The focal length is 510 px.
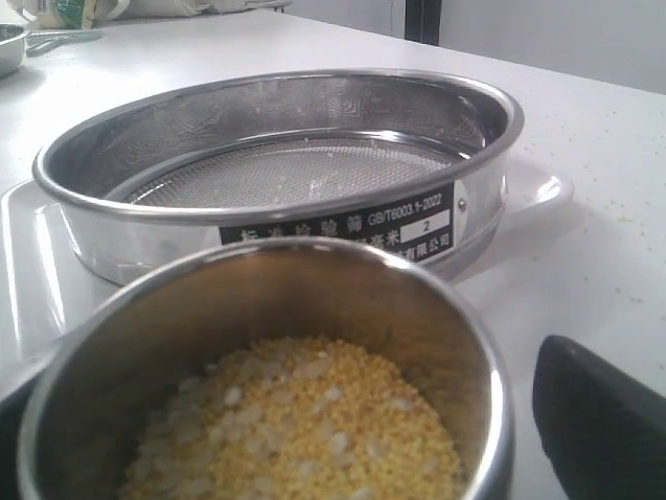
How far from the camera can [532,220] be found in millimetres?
253

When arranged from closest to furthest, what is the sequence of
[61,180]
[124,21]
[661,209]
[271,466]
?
[271,466] < [61,180] < [661,209] < [124,21]

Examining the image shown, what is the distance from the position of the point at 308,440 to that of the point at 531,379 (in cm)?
9.8

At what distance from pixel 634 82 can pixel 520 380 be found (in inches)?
33.63

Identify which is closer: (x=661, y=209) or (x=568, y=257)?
(x=568, y=257)

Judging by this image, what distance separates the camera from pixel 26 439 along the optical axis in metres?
0.085

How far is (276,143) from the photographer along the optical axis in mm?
344

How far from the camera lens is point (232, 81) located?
0.320 meters

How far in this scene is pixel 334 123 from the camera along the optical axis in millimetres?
340

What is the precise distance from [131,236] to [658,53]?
90.3cm

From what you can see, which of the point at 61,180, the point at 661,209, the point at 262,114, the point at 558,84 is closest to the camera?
the point at 61,180

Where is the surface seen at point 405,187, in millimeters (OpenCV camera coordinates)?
(22, -19, 154)

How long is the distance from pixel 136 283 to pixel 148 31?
2.726 ft

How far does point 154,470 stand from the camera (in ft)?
0.329

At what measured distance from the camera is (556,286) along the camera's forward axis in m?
0.211

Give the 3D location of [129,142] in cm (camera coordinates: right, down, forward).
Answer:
(-11.2, -5.9, 28.2)

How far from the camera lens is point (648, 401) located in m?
0.085

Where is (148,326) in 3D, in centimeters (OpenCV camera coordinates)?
(-3.5, 1.5, 9.9)

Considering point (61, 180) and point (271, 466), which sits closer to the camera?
point (271, 466)

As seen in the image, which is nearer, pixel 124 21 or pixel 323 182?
pixel 323 182

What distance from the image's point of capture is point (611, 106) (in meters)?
0.393

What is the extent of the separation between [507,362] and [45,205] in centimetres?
25.3

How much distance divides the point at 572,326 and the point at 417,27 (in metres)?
0.943
